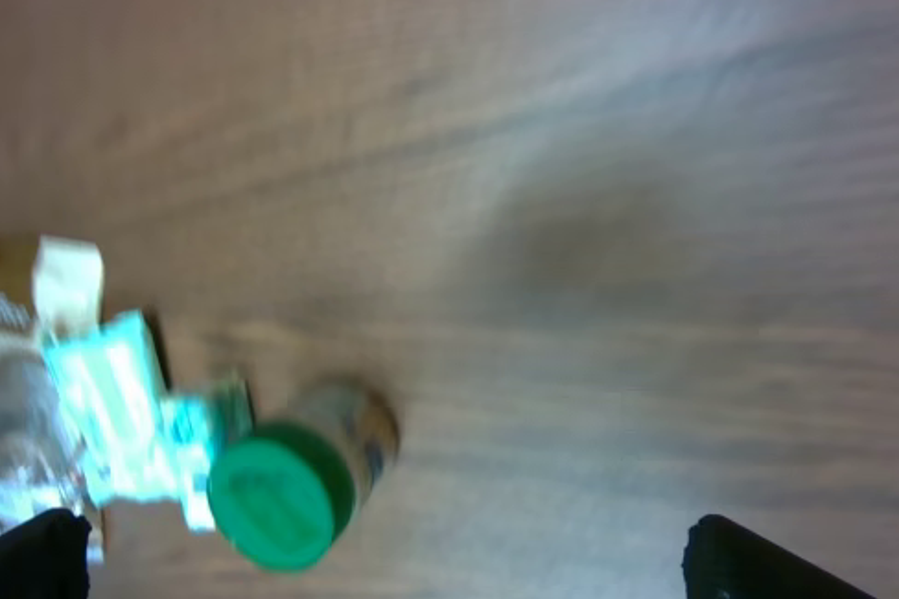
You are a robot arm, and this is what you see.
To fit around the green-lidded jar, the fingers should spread 5.9 cm.
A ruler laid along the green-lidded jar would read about 10.2 cm.
